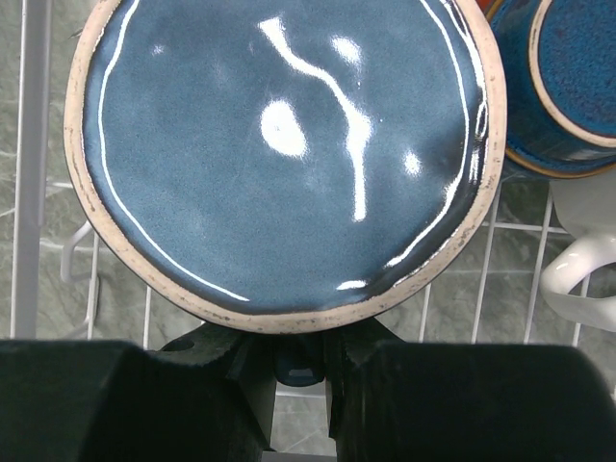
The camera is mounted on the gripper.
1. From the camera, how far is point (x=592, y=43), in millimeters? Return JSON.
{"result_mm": 93}
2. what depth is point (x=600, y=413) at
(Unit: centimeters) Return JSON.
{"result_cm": 3.0}
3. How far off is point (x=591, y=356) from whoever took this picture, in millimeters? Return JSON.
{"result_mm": 236}
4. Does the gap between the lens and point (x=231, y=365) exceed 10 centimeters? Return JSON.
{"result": false}
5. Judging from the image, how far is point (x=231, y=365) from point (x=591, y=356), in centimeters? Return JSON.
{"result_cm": 26.2}
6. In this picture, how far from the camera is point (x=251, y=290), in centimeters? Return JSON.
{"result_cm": 8.3}
